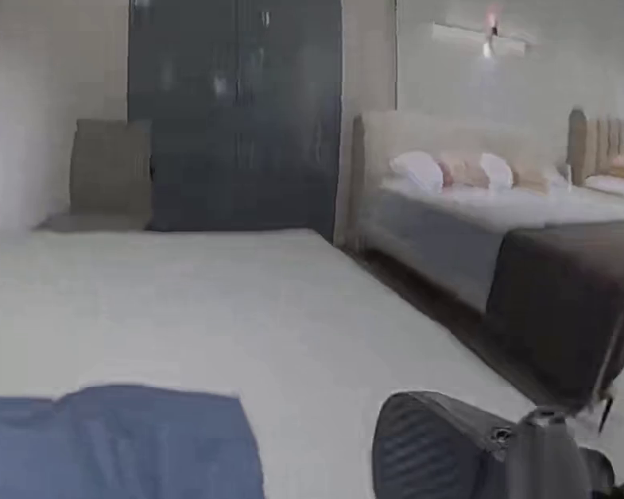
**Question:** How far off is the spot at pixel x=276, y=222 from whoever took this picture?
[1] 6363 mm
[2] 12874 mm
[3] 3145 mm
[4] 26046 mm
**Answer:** 3

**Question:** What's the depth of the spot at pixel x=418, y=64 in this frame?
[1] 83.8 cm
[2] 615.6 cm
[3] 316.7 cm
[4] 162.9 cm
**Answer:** 3

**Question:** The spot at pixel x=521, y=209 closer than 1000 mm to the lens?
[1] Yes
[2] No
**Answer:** 2

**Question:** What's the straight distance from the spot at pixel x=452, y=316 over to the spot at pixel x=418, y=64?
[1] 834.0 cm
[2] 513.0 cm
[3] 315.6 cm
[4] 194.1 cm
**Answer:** 4

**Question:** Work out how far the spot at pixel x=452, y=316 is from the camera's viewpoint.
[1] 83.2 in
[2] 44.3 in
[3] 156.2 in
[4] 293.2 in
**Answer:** 1

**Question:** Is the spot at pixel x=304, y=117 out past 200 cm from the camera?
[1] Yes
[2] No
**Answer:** 1

